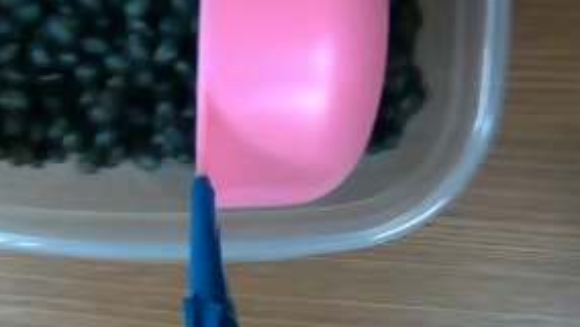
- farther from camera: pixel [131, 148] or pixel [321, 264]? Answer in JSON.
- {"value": "pixel [321, 264]"}
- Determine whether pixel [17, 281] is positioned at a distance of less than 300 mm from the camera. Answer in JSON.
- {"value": true}
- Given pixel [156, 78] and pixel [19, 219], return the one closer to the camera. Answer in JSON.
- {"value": "pixel [19, 219]"}
